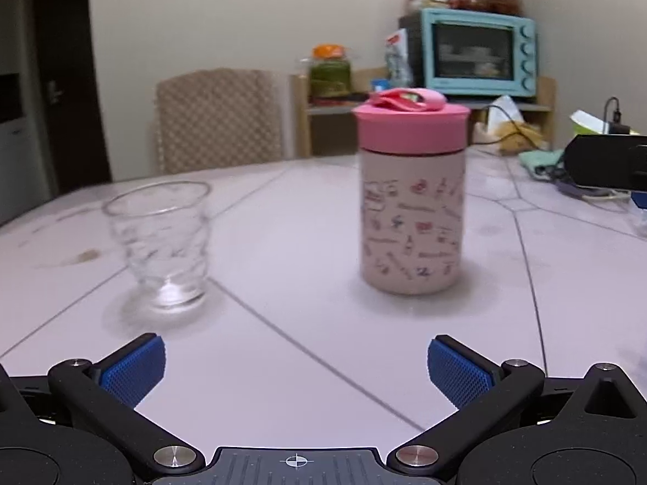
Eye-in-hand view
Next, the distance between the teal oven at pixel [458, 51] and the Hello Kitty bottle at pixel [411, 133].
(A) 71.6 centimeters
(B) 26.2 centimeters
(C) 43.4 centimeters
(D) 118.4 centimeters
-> D
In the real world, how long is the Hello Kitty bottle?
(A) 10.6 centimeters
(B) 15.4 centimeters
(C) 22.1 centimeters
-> B
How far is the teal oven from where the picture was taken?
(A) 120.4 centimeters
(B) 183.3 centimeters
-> A
